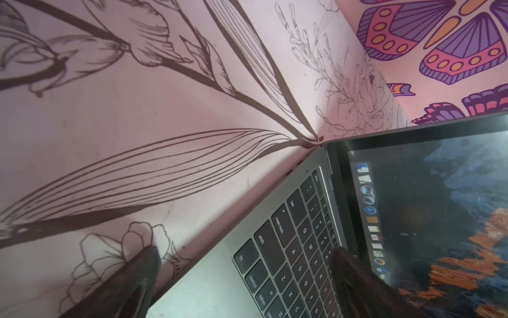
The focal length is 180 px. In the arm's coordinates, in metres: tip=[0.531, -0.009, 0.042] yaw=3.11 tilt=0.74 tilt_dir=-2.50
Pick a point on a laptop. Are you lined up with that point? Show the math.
Laptop: at (399, 195)
Where the gripper would land if lowered vertically: (227, 241)
Gap right in the image: about 0.142 m
Gap up in the image: about 0.015 m
Image right, in the arm's axes = (cos(yaw), sin(yaw)) = (cos(3.11), sin(3.11)) = (-1.000, 0.032)
Image up, in the arm's axes = (-sin(yaw), cos(yaw)) = (-0.032, -1.000)
Move = gap right * image right + gap up * image up = 0.142 * (-1.000, 0.032) + 0.015 * (-0.032, -1.000) = (-0.142, -0.010) m
Goal = tip + move = (0.531, -0.009) + (-0.142, -0.010) = (0.389, -0.019) m
Distance to move = sqrt((-0.142)^2 + (-0.010)^2) = 0.142 m
Lined up (within 0.02 m)? 0.142 >= 0.02, so no
